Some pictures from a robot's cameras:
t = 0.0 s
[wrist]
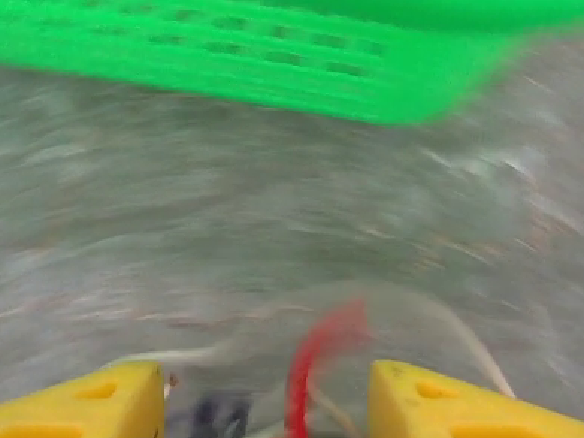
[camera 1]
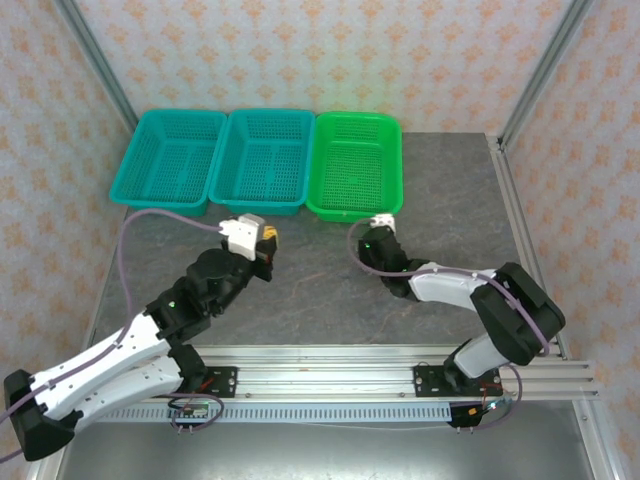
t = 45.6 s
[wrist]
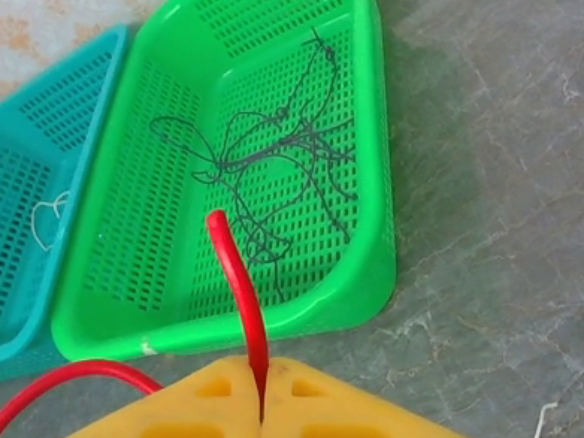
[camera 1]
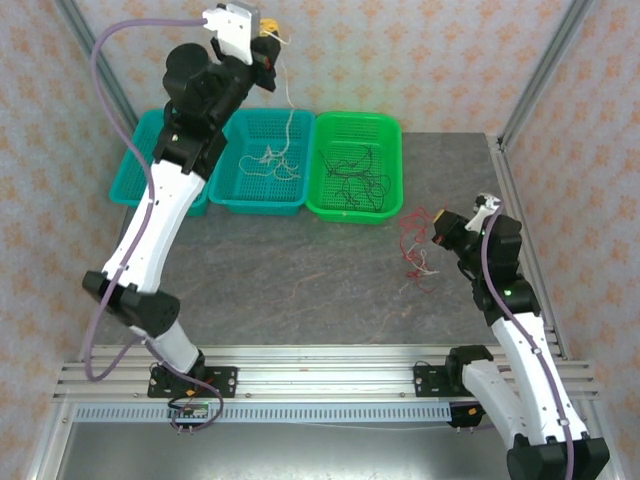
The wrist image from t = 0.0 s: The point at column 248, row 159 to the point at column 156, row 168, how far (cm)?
Straight line: 2.8 cm.
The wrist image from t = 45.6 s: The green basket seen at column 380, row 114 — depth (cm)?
34.3 cm from the camera.
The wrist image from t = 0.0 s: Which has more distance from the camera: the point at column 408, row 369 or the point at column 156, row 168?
The point at column 156, row 168 sits farther back.
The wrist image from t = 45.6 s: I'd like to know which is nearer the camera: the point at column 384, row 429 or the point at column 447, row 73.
The point at column 384, row 429 is the nearer one.
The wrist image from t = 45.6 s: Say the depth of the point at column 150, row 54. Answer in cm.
That's 56.2 cm.
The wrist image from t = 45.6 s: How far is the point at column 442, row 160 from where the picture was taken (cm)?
Estimated at 41.1 cm.
